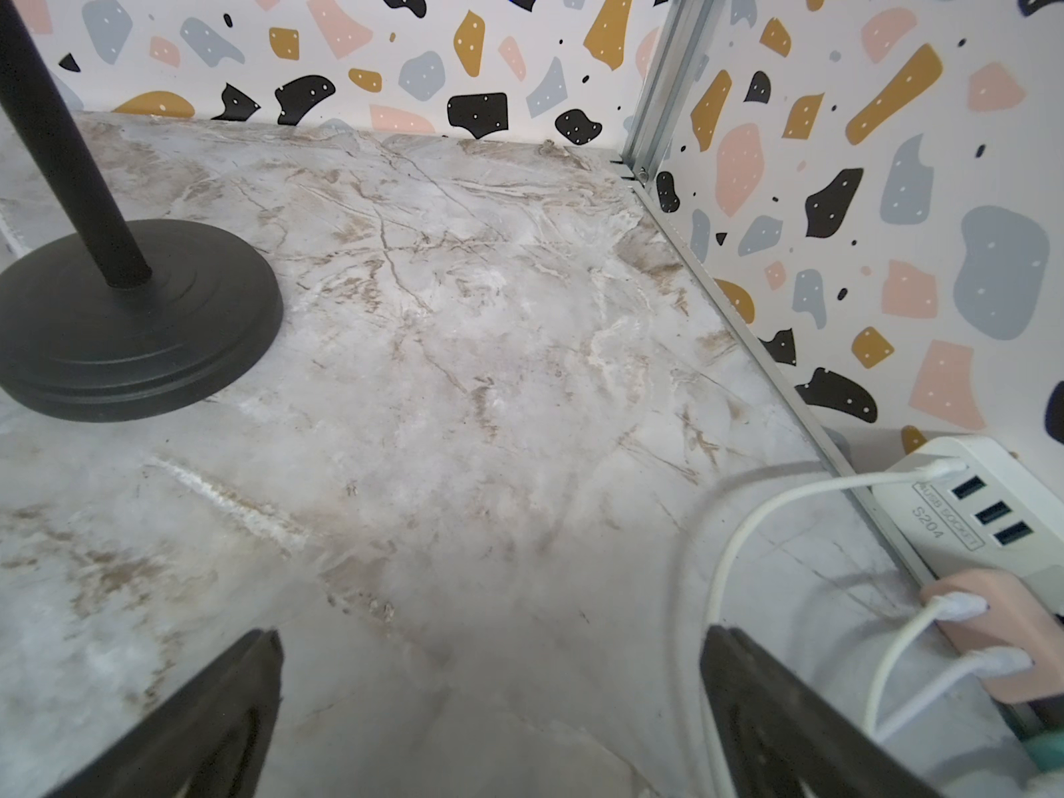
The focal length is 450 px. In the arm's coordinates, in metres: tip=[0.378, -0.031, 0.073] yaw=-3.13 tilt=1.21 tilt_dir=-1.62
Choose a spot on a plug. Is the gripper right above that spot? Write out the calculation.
Plug: pixel (1019, 624)
Spot straight below the gripper: (473, 707)
Offset right in the picture ≈ 0.200 m
Offset up in the picture ≈ 0.028 m
Picture right, in the arm's axes = (cos(yaw), sin(yaw)) = (cos(-3.13), sin(-3.13)) = (-1.000, -0.012)
Picture up, in the arm's axes = (-sin(yaw), cos(yaw)) = (0.012, -1.000)
Move = offset right * picture right + offset up * picture up = 0.200 * (-1.000, -0.012) + 0.028 * (0.012, -1.000) = (-0.200, -0.030) m
Target = tip + move = (0.378, -0.031) + (-0.200, -0.030) = (0.178, -0.061) m
Distance to move = sqrt((-0.200)^2 + (-0.030)^2) = 0.202 m
Lined up (within 0.02 m)? 0.202 >= 0.02, so no
